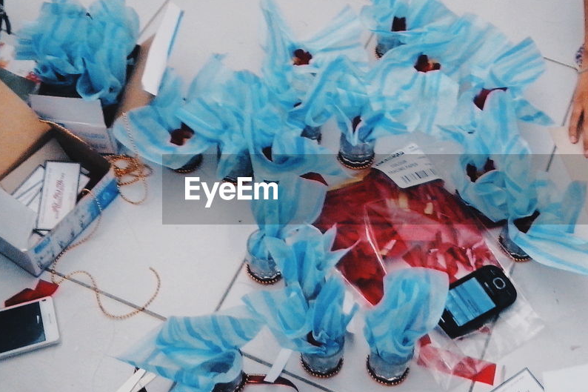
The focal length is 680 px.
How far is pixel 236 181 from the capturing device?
1.18 metres

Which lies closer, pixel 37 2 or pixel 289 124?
pixel 289 124

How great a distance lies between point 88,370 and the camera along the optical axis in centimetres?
102

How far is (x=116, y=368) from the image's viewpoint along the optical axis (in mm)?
1020

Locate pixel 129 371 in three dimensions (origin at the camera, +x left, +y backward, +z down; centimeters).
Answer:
(24, -102, 26)

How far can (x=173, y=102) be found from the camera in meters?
1.14

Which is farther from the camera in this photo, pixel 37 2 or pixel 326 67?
pixel 37 2

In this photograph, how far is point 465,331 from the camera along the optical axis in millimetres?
1015

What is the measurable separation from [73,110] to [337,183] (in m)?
0.45

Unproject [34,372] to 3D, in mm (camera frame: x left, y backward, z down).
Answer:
(384, -1019, 261)

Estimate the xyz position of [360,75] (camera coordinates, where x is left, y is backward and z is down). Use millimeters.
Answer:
(-117, -1196, -211)

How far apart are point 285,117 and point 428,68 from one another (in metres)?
0.30

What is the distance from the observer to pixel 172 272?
111 centimetres

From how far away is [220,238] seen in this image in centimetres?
114

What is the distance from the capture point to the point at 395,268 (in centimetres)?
108

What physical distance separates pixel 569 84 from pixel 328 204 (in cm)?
57

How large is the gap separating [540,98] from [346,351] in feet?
2.11

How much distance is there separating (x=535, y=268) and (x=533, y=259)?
0.02 m

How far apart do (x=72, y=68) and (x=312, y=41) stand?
17.0 inches

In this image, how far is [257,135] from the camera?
1.07 metres

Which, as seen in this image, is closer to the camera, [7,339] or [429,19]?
[7,339]
